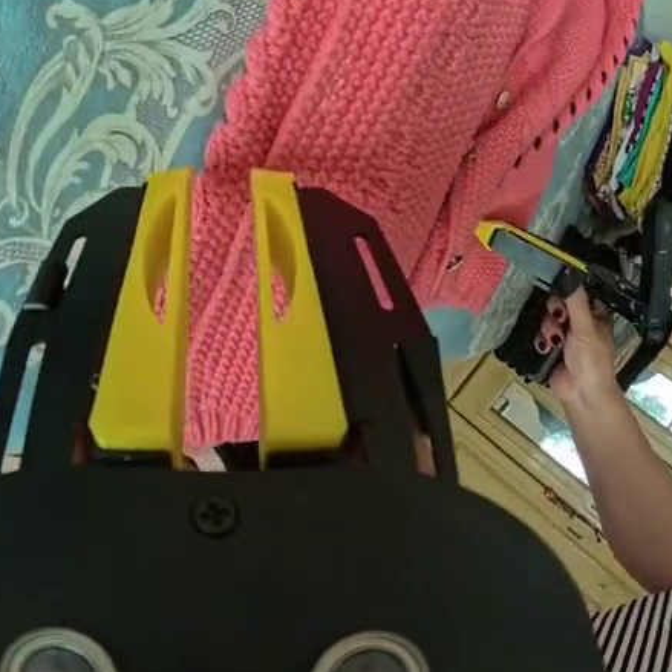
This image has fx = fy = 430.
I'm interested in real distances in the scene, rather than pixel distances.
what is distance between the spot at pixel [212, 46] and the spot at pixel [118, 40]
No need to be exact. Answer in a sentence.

The spot at pixel [118, 40] lies at a distance from the spot at pixel [212, 46] of about 45 mm.

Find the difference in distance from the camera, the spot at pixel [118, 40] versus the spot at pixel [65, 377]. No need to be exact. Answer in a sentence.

The camera's distance to the spot at pixel [118, 40] is greater than its distance to the spot at pixel [65, 377] by 55 mm.

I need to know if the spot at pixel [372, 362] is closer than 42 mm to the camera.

no

